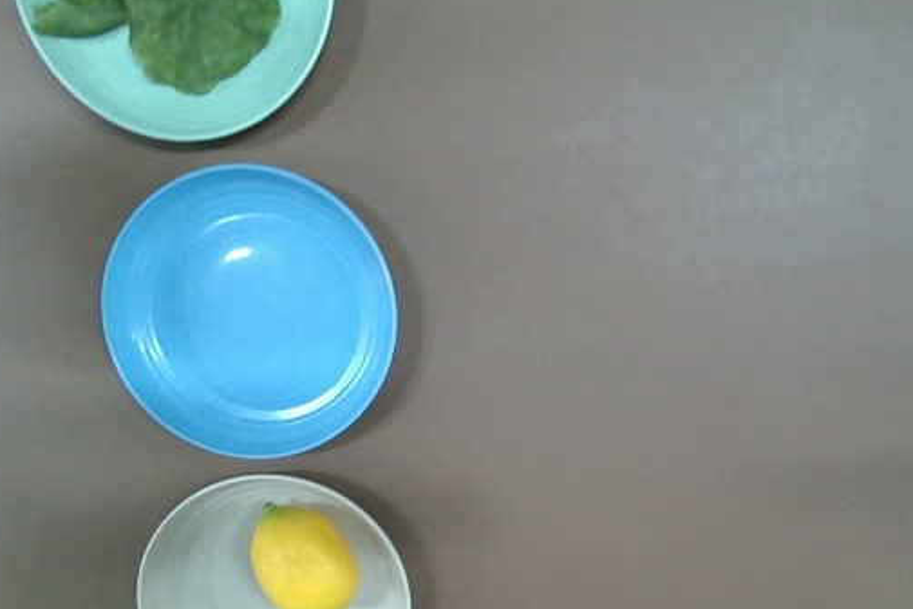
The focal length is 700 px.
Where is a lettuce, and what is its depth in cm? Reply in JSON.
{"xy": [170, 2], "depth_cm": 43.9}
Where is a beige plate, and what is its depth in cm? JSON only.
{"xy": [197, 606], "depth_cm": 52.2}
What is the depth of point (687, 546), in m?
0.53
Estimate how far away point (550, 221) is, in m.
0.48
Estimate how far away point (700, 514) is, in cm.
52.1
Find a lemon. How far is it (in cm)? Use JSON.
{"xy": [306, 564], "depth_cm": 46.1}
